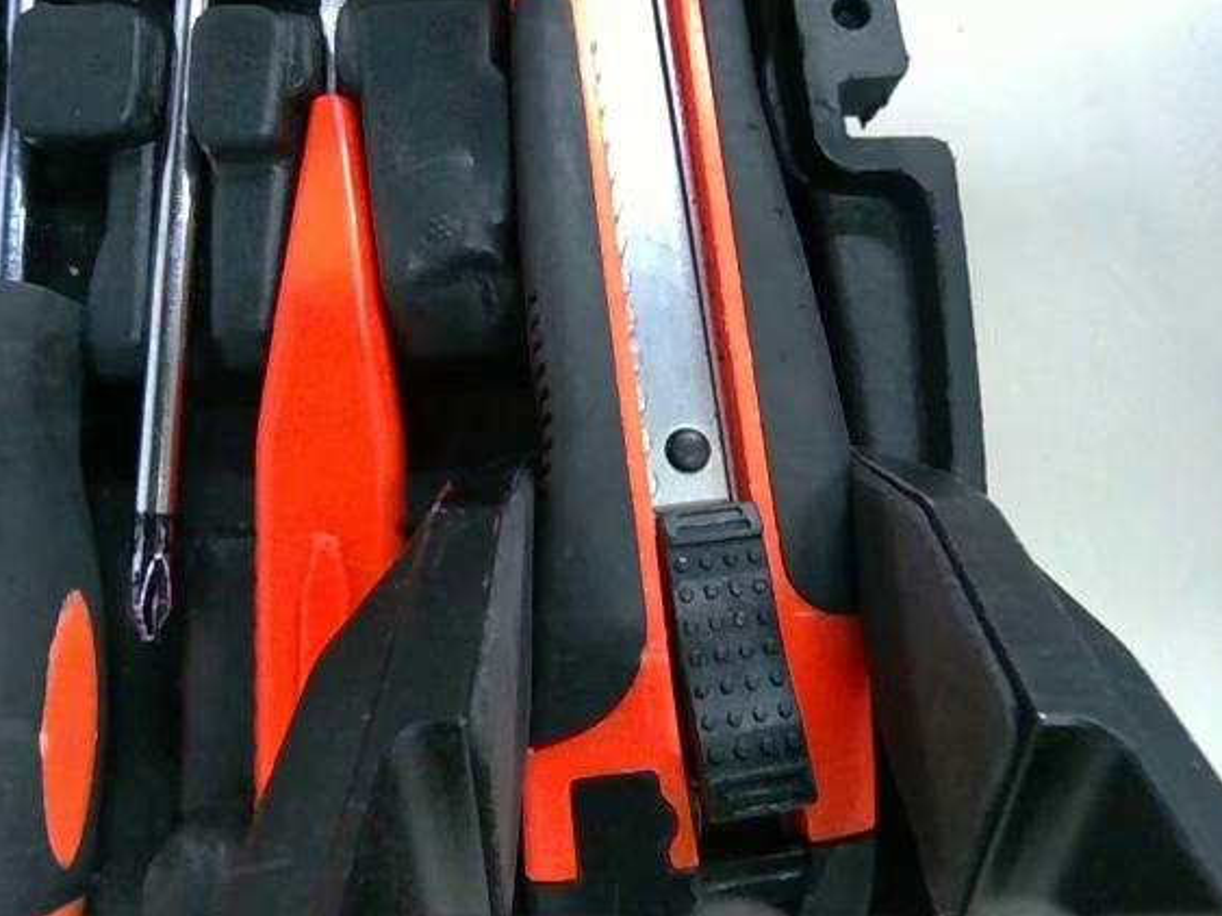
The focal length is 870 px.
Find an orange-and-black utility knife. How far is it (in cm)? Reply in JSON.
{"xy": [704, 697], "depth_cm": 9.0}
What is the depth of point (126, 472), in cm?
10.5
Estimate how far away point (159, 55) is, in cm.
10.7
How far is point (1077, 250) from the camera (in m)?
0.126
